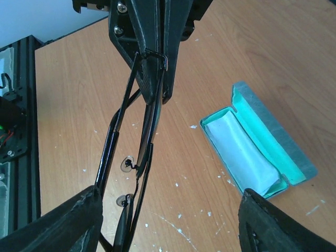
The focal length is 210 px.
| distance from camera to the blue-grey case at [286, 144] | 26 centimetres |
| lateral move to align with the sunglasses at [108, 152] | left by 3 centimetres |
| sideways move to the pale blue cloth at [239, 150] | right by 11 centimetres |
